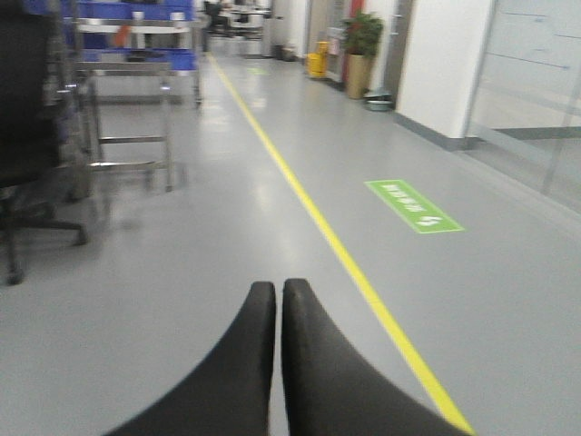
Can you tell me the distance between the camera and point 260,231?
7.669 ft

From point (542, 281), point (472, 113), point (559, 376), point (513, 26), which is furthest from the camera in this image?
point (472, 113)

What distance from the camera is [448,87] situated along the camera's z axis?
12.177 feet

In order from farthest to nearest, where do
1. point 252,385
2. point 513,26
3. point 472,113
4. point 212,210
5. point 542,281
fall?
point 472,113 → point 513,26 → point 212,210 → point 542,281 → point 252,385

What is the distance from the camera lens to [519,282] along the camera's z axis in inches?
78.36

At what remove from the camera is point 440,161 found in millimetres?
3525

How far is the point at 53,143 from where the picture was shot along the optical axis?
1.973 m

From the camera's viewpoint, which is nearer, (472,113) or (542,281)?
(542,281)

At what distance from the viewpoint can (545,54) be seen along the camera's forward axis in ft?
9.534

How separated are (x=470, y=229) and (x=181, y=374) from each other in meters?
1.732

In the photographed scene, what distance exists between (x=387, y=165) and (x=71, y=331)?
2.462m

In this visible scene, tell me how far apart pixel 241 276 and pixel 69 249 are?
33.13 inches

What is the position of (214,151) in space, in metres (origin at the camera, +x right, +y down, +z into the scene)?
(-0.516, -0.368, 3.543)

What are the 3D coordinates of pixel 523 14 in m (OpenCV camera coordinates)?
(1.645, -1.237, 3.062)

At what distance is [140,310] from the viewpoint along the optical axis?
5.662ft

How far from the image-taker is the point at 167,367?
1459mm

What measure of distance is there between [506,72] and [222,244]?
2471 millimetres

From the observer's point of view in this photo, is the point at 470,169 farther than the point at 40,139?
Yes

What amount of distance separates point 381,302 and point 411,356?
0.296 meters

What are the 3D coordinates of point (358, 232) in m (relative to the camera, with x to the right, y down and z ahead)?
(0.411, 0.181, 2.364)

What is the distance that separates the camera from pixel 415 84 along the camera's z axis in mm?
4183

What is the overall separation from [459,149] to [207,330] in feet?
9.571

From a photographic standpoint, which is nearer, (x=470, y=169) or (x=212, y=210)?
(x=212, y=210)
